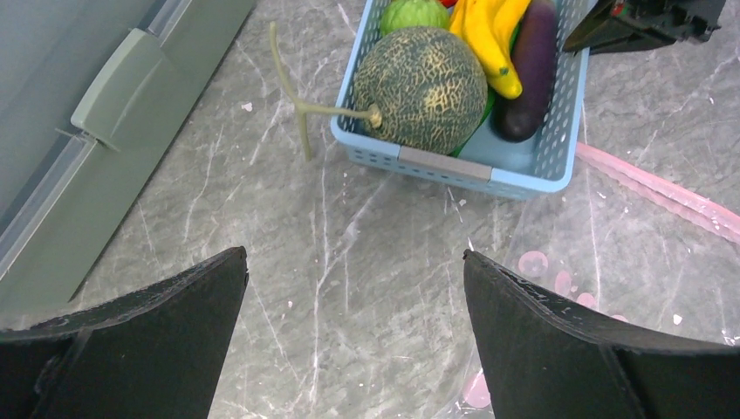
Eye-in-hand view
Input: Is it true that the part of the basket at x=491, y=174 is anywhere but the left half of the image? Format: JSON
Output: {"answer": "yes"}
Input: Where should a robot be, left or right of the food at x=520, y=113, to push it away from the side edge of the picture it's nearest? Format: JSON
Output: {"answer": "right"}
